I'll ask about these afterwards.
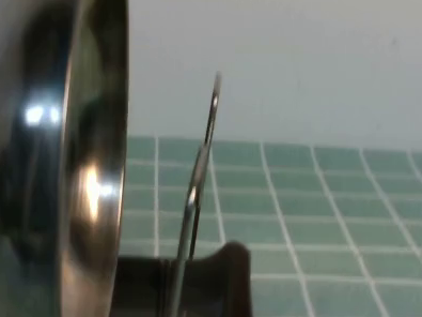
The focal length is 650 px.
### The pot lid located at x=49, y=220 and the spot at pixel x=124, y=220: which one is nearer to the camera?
The pot lid located at x=49, y=220.

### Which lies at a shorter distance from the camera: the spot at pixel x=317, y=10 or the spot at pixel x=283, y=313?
The spot at pixel x=283, y=313.

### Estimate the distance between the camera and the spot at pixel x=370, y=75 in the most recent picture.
60 centimeters.

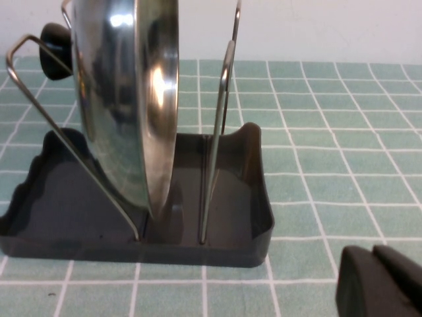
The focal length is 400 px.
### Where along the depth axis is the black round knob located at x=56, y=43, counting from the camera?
25 centimeters.

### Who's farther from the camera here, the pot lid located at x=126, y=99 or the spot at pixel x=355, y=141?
The spot at pixel x=355, y=141.

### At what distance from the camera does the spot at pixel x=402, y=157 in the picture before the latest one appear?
64 centimeters.

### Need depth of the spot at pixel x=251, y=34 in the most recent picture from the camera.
56 centimeters.

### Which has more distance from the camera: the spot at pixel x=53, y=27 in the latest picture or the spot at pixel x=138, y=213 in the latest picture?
The spot at pixel x=138, y=213 in the latest picture.

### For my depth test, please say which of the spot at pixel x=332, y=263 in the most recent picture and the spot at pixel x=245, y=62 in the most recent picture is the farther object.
The spot at pixel x=245, y=62 in the most recent picture.

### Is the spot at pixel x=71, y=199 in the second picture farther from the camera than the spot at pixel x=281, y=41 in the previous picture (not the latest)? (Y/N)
N.

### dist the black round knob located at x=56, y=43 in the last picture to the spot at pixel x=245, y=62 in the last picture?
37 centimeters.

